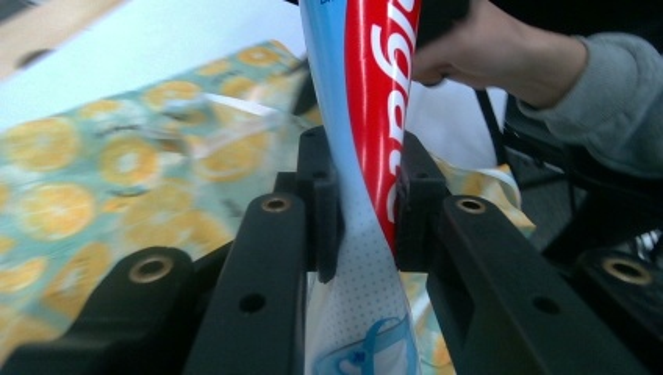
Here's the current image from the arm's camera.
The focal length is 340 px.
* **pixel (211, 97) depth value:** 35.0cm.
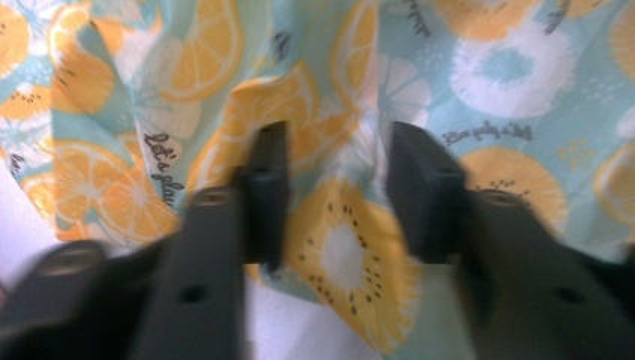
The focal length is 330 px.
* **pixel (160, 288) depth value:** 5.4cm.
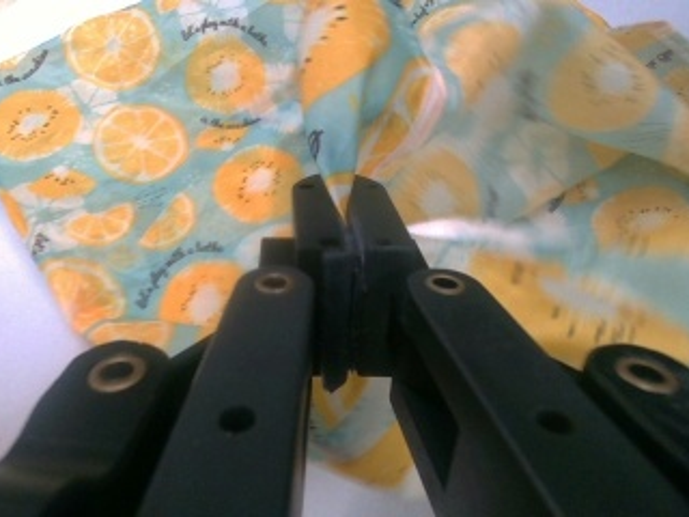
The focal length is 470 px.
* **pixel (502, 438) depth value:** 5.3cm.
